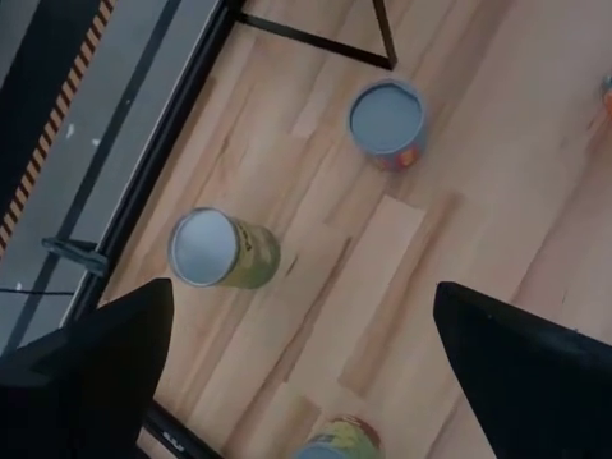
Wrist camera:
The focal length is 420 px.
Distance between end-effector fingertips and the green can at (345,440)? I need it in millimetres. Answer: 255
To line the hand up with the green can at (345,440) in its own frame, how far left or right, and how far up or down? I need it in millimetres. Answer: 43 to the right and 204 down
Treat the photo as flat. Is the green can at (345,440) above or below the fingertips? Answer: below
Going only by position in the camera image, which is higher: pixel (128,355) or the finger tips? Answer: the finger tips
